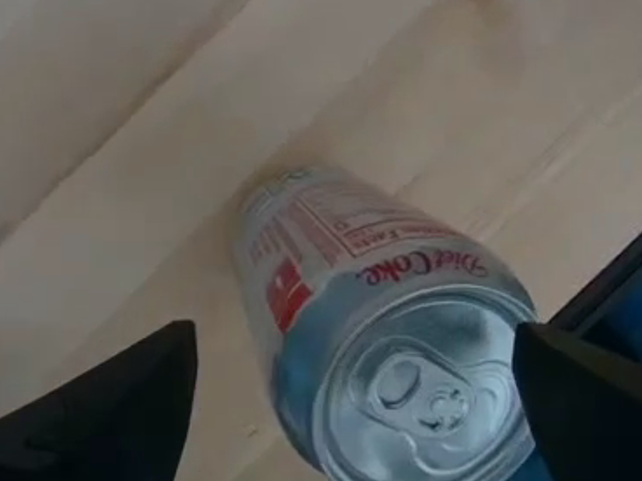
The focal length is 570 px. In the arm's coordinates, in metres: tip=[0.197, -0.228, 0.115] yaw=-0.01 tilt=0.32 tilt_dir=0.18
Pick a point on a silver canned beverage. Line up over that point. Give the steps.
Silver canned beverage: pixel (388, 307)
Going straight down, the gripper lands at: (365, 348)
Gap right in the picture ≈ 0.004 m
Gap up in the picture ≈ 0.008 m
Picture right, in the arm's axes = (cos(yaw), sin(yaw)) = (cos(-0.01), sin(-0.01)) = (1.000, -0.010)
Picture up, in the arm's axes = (-sin(yaw), cos(yaw)) = (0.010, 1.000)
Move = gap right · picture right + gap up · picture up = 0.004 · (1.000, -0.010) + 0.008 · (0.010, 1.000) = (0.004, 0.008) m
New position = tip + move = (0.197, -0.228) + (0.004, 0.008) = (0.201, -0.220) m
Distance to move = √(0.004² + 0.008²) = 0.009 m
Lined up before moving (within 0.02 m)? 0.009 < 0.02, so yes
